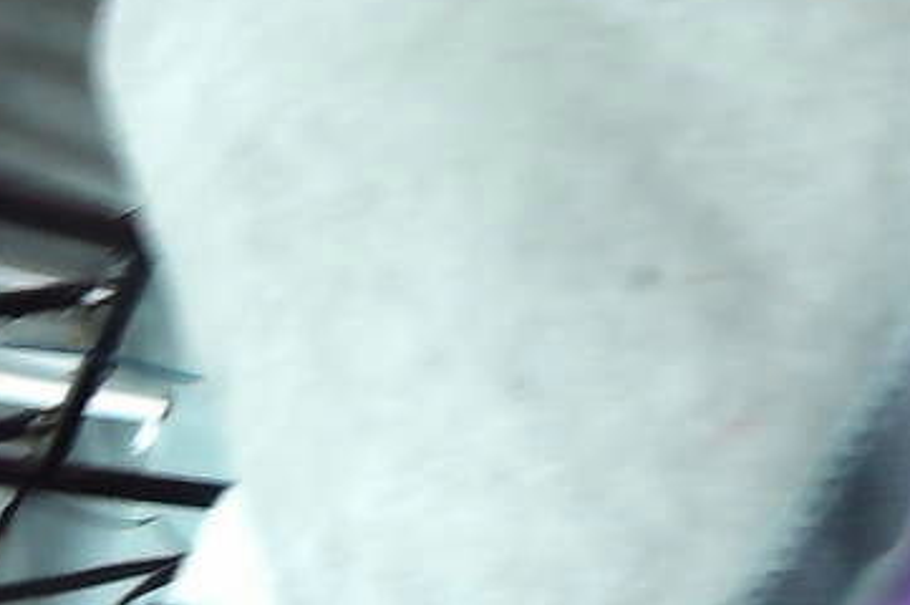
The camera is 5.6 inches above the bed.
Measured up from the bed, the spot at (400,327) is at 0.0 inches.
